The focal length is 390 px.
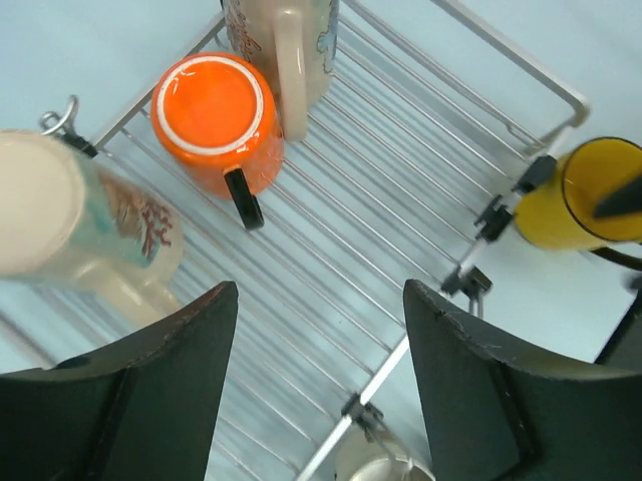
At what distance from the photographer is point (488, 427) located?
0.074 metres

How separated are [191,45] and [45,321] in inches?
11.31

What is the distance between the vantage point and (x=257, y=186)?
321 millimetres

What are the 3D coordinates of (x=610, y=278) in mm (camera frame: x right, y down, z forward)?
(288, 35, 391)

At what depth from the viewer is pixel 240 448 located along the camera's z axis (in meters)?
0.347

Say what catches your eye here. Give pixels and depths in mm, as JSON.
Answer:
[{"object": "rack bars", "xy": [401, 190], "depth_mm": 391}, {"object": "yellow mug", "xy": [577, 195], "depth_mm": 336}, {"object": "orange mug", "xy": [216, 120], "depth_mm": 263}]

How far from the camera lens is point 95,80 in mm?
390

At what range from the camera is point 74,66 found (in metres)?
0.392

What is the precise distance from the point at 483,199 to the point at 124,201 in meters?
0.322

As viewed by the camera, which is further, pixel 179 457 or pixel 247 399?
pixel 247 399

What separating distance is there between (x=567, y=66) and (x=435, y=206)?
220 millimetres

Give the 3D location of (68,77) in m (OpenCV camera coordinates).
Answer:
(-0.257, -0.167, 0.389)

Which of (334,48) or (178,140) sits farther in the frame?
(334,48)

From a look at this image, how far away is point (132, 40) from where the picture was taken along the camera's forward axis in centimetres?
39.9

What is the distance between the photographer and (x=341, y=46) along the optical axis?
0.409 meters

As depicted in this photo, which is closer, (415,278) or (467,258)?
(467,258)

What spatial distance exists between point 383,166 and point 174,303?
23.4cm

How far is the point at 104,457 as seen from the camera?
0.065 meters
